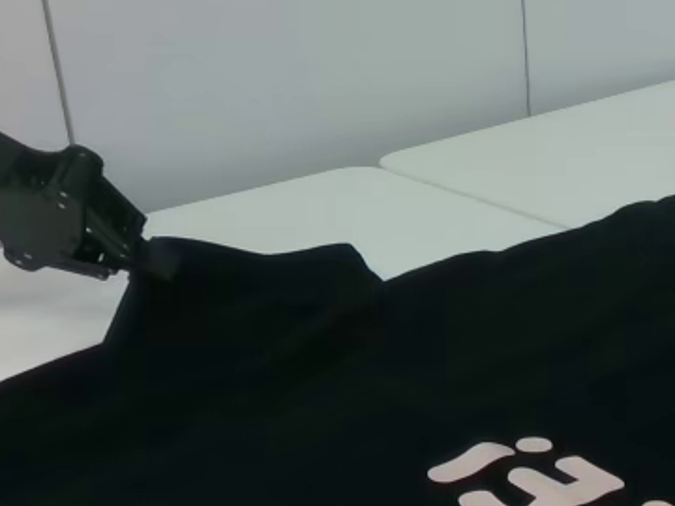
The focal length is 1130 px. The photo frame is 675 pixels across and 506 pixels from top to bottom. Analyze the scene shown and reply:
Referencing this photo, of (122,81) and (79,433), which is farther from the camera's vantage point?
(122,81)

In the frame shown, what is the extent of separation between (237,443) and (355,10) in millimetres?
507

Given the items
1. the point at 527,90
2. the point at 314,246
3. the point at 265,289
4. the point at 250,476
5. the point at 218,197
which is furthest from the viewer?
the point at 527,90

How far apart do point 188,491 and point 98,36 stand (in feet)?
1.542

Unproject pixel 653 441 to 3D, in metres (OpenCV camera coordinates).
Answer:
(0.119, 0.071, 0.428)

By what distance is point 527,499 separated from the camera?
1.311ft

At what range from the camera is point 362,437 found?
0.454 meters

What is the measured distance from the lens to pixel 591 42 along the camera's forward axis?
986mm

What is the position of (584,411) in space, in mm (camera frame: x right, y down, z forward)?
(99, 63, 455)

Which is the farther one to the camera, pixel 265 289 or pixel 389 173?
pixel 389 173

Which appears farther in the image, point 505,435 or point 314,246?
point 314,246

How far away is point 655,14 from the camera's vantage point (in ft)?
3.292

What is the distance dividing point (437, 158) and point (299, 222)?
0.520 feet

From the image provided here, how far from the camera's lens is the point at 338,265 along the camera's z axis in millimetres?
618

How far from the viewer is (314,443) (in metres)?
0.453

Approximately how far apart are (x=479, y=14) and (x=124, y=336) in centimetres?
49.0

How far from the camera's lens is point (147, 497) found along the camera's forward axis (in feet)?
1.412

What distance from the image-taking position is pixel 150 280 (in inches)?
23.24

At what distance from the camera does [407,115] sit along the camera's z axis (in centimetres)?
93.4

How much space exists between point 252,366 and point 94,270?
4.78 inches

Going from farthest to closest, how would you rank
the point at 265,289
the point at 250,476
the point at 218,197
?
1. the point at 218,197
2. the point at 265,289
3. the point at 250,476

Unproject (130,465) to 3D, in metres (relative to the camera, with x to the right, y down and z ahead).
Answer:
(-0.080, 0.082, 0.453)

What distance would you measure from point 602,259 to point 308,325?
0.170 meters
